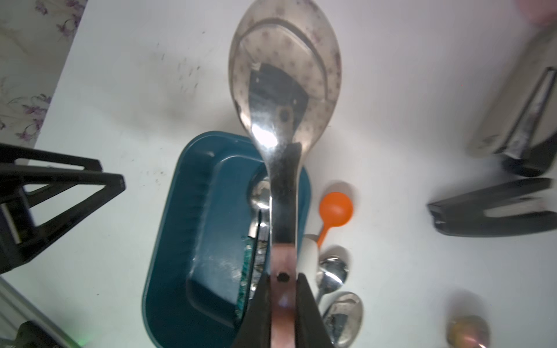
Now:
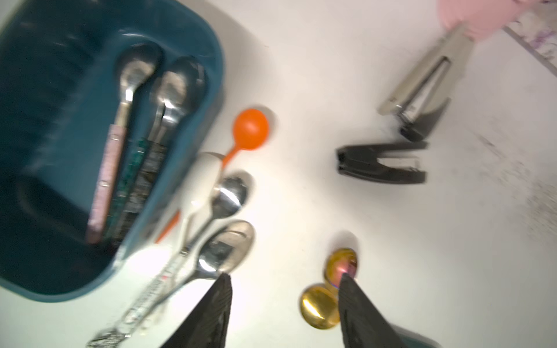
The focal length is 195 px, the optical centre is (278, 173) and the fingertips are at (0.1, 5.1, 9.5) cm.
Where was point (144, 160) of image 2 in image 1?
[255, 256]
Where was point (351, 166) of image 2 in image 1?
[451, 225]
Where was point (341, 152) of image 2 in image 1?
[435, 212]
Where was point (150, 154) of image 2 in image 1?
[258, 251]
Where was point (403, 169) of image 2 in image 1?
[524, 215]
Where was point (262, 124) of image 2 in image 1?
[347, 204]
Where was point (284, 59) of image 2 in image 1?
[350, 132]
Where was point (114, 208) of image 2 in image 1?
[241, 296]
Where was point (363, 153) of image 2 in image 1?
[464, 210]
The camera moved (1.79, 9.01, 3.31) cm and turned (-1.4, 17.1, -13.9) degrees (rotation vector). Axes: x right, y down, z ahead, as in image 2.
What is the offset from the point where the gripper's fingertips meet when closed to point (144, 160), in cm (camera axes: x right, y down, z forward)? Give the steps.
Same point in image 1: (255, 256)
Lens distortion: small, but non-square pixels can throw off triangulation
Estimated depth ≈ 20.4 cm
Right of the camera = (x − centre x) × depth / focal length = (144 − 278) × 20.4 / 195 = -14.0 cm
Down from the camera = (y − centre y) × depth / focal length = (160 − 173) × 20.4 / 195 = -1.4 cm
Offset = (right, down, depth) − fingertips = (-14.0, -1.4, 20.4) − (0.1, 5.1, 9.5) = (-14.1, -6.5, 10.9) cm
Would the fingertips close on that exact spot? no
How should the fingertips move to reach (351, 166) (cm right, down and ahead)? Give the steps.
Same point in image 1: (451, 225)
Lens distortion: small
Corrected for the turn = (451, 225) rotated by (1.4, -17.1, 13.9) degrees = (354, 238)
Disparity in y = 238 − 166 = 72 px
Pixels from centre = 238 − 173 = 65 px
Depth = (focal length × move down − pixels from centre × move ahead) / disparity = (195 × 9.01 − 65 × 3.31) / 72 = (1756.95 − 215.15) / 72 = 1541.8 / 72 = 21.4 cm
Right of the camera = (x − centre x) × depth / focal length = (351 − 278) × 21.4 / 195 = 8.0 cm
Down from the camera = (y − centre y) × depth / focal length = (166 − 173) × 21.4 / 195 = -0.8 cm
Offset = (right, down, depth) − fingertips = (8.0, -0.8, 21.4) − (0.1, 5.1, 9.5) = (7.9, -5.9, 11.9) cm
Would the fingertips close on that exact spot? no
